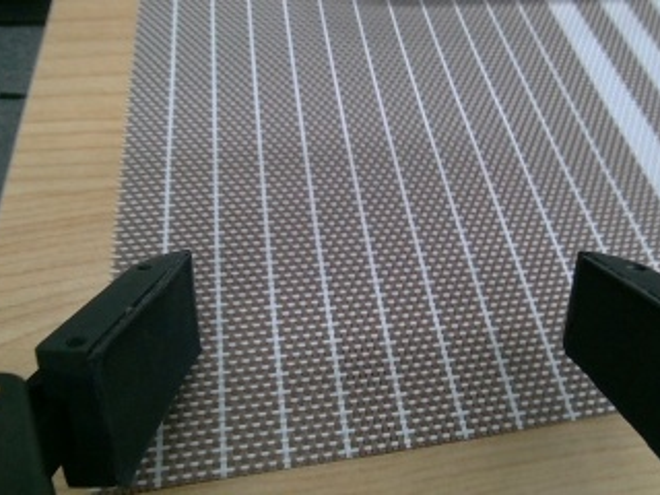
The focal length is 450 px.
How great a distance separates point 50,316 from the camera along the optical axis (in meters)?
0.104

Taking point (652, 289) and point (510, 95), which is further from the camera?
point (510, 95)

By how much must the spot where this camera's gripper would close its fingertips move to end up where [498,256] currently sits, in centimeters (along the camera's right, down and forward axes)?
(3.1, -0.5, 0.3)

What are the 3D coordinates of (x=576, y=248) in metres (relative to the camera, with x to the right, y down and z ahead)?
(0.067, 0.000, 0.118)

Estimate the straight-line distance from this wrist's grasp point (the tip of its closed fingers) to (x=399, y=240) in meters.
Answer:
0.011

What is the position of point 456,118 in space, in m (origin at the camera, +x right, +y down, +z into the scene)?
(0.040, -0.040, 0.139)

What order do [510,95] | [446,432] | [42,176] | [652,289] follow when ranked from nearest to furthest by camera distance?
[652,289], [446,432], [42,176], [510,95]

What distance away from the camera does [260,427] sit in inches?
3.71

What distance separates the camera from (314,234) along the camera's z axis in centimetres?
11.7

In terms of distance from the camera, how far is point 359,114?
0.137 meters

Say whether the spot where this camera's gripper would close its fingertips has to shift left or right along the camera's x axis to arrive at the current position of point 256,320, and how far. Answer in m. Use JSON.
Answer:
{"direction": "left", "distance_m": 0.030}

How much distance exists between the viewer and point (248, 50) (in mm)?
148

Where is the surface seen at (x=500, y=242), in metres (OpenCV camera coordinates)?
(0.046, -0.001, 0.118)

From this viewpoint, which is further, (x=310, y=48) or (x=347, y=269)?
(x=310, y=48)

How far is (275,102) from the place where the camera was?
5.44 inches

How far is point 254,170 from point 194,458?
0.073 m

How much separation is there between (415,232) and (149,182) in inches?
2.86

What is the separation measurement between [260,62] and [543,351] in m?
0.119

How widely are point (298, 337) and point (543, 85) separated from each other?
0.387 feet

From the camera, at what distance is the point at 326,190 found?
0.123 metres

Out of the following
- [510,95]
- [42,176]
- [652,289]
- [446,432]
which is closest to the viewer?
[652,289]

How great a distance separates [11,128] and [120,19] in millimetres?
973

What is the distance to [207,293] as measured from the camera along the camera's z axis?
0.353 feet

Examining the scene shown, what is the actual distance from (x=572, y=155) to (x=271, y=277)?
0.098m

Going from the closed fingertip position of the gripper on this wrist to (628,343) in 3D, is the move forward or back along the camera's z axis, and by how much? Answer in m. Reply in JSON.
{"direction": "back", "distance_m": 0.040}

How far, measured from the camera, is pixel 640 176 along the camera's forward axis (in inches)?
5.19

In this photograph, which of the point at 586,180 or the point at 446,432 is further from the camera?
the point at 586,180
